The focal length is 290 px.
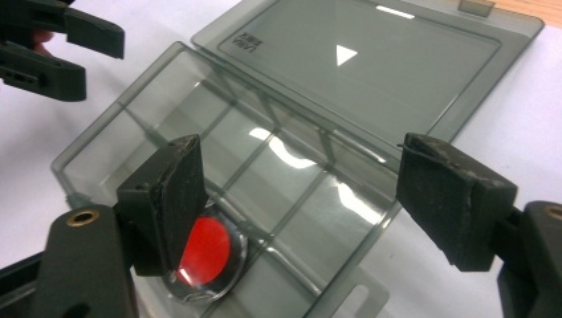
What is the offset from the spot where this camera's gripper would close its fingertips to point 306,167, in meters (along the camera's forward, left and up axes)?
(0.074, -0.008, 0.003)

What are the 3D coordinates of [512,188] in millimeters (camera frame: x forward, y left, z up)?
(66, -54, -7)

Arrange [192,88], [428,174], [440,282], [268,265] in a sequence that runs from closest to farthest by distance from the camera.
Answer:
[428,174], [440,282], [268,265], [192,88]

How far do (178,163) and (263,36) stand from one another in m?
0.211

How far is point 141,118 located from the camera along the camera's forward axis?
9.04 inches

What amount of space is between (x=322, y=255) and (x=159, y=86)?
17.5 cm

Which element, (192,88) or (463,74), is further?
(192,88)

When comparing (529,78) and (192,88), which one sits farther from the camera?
(192,88)

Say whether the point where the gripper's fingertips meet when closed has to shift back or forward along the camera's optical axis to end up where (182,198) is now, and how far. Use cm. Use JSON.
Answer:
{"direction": "back", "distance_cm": 3.5}

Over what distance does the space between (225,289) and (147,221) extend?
0.367 ft

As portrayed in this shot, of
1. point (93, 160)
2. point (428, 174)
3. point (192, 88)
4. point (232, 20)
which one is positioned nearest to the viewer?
point (428, 174)

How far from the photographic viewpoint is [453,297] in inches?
5.40

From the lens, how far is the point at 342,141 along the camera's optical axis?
0.150m

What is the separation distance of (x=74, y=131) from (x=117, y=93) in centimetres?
5.5

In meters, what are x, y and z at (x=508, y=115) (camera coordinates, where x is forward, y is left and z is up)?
(0.165, -0.132, 0.025)

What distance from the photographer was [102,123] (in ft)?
0.685

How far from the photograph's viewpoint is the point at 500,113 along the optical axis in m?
0.167

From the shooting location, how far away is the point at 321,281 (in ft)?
0.508

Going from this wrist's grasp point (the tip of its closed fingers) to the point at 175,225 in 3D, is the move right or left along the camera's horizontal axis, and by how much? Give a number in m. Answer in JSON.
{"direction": "left", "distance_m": 0.036}

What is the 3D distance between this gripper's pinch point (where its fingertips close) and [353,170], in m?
0.073

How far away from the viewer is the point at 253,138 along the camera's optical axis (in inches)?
8.22

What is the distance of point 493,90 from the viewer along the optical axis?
17.3cm

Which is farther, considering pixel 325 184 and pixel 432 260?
pixel 325 184

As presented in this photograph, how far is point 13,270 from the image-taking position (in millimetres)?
59

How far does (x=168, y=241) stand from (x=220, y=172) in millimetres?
136

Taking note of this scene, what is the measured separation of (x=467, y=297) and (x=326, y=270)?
0.220ft

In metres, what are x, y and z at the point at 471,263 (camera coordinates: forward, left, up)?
(0.072, -0.049, -0.026)
